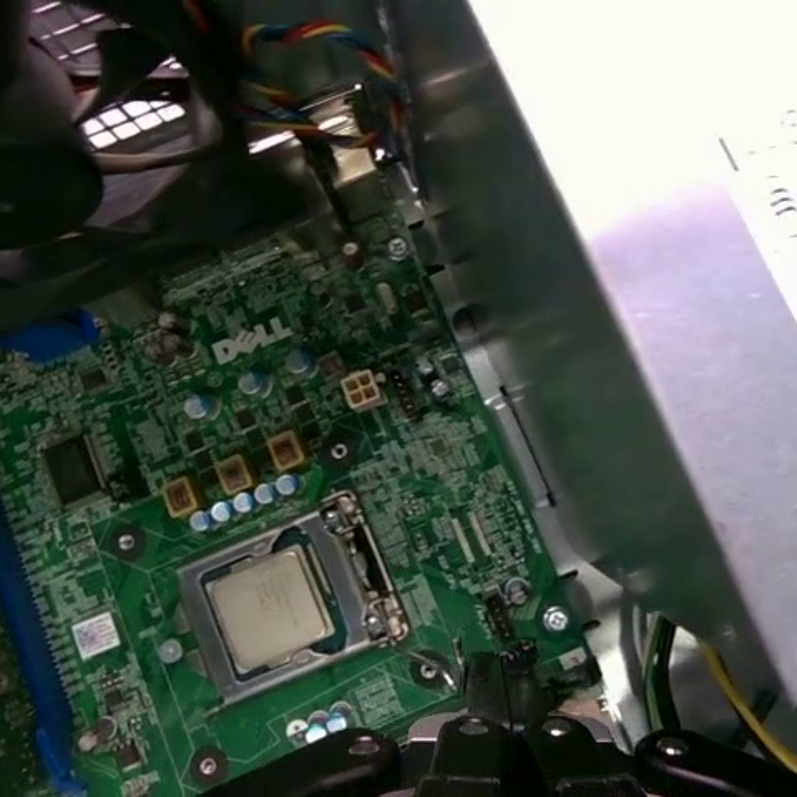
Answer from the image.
Prompt: From this photo, how wide is the cpu (cm)? Digits only.
Response: 3.3

Prompt: If I'm looking through this camera, how far away is the grey power supply box (cm)? Digits only.
Response: 7.5

Prompt: What's the distance between the green motherboard at column 113, row 432 and the grey power supply box at column 792, row 332 (cm)? Digits only.
Response: 21.0

